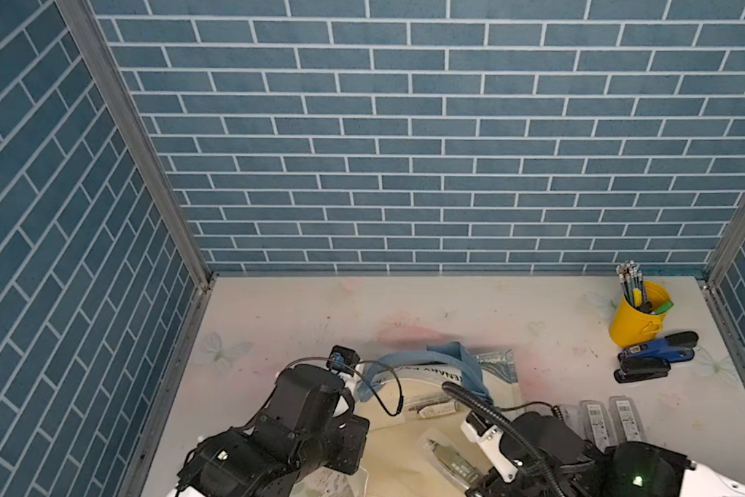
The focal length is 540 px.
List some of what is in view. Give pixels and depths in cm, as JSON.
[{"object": "blue stapler", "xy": [679, 346], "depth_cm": 107.2}, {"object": "black stapler", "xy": [632, 368], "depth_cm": 104.8}, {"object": "yellow pen holder cup", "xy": [630, 327], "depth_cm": 104.6}]
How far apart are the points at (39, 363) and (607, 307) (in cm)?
103.8
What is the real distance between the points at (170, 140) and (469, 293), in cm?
67.7
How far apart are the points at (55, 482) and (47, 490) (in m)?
0.014
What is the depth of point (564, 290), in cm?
123.8
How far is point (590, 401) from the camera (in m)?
1.015
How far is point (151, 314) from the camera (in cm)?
107.2
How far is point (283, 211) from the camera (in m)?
1.143
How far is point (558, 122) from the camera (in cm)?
99.1
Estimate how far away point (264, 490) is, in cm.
48.8
